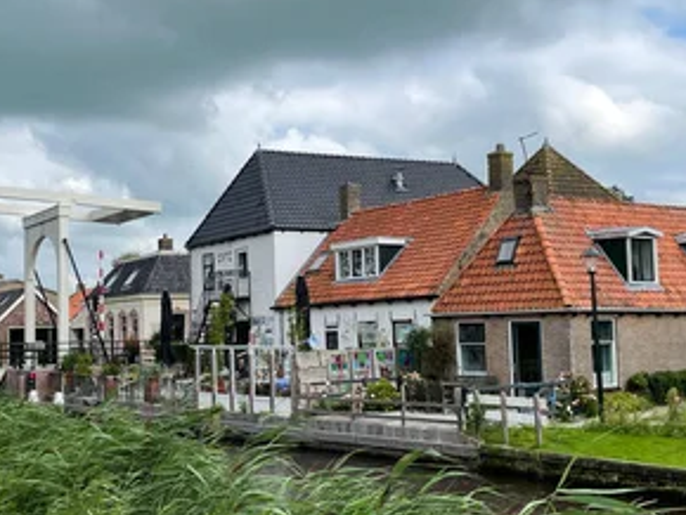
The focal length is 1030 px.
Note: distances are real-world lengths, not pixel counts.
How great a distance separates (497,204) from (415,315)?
11.3 feet

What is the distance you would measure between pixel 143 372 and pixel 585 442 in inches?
496

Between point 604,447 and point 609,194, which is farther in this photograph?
point 609,194

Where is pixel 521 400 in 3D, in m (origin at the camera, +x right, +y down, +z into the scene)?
(3.28, 2.66, 19.54)

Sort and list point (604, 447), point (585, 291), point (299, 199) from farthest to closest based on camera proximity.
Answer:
1. point (299, 199)
2. point (585, 291)
3. point (604, 447)

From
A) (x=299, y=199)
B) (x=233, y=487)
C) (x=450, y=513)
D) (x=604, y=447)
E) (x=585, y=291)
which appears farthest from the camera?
(x=299, y=199)

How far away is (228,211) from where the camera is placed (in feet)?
124

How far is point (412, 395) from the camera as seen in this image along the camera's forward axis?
22247 millimetres

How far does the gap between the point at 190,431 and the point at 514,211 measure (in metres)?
19.1

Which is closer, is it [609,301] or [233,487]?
[233,487]

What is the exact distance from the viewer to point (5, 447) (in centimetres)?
799

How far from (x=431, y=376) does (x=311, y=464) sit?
681 centimetres

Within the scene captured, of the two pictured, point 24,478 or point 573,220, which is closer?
point 24,478

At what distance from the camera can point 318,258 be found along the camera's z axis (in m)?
32.6

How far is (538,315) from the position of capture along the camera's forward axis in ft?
74.0

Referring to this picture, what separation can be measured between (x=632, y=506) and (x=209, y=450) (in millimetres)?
3140

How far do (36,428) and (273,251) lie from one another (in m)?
26.4

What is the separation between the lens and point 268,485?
6040 mm

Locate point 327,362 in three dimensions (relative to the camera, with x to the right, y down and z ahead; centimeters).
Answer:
(-38, 243, 2386)

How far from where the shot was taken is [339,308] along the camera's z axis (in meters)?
29.2

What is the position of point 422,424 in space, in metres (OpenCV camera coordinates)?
(1.44, 3.08, 19.26)

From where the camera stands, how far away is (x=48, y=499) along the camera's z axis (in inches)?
262

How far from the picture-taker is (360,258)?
2921 cm
